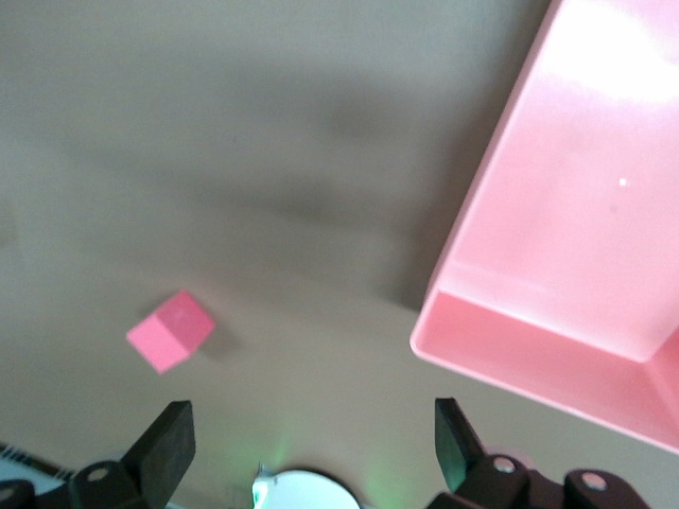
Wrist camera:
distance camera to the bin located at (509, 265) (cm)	38.5
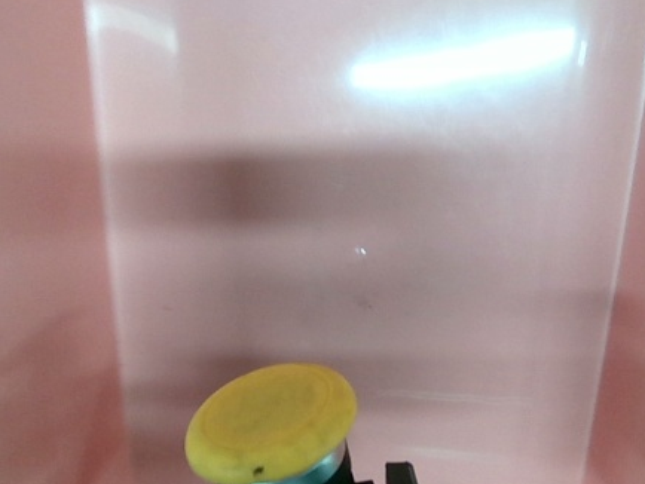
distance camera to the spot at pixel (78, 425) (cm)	24.6
